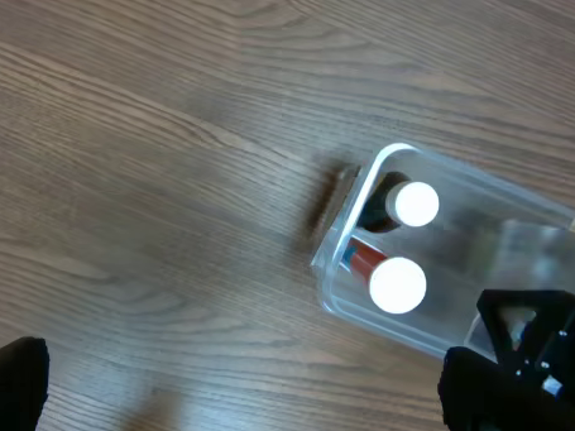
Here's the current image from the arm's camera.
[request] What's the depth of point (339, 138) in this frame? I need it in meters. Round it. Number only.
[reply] 0.39
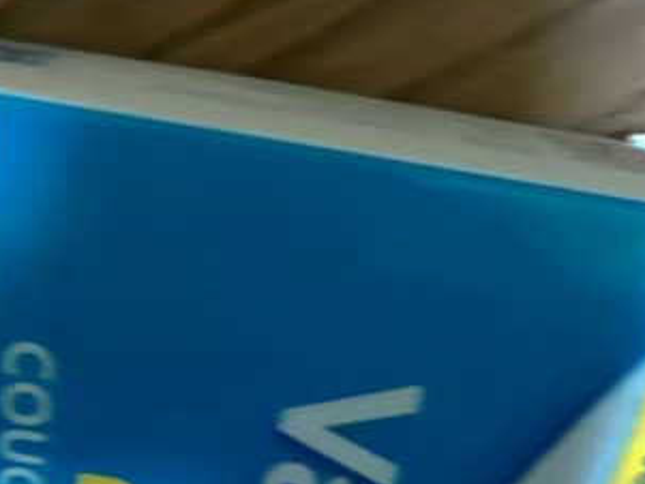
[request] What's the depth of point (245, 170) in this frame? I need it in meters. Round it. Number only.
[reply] 0.05
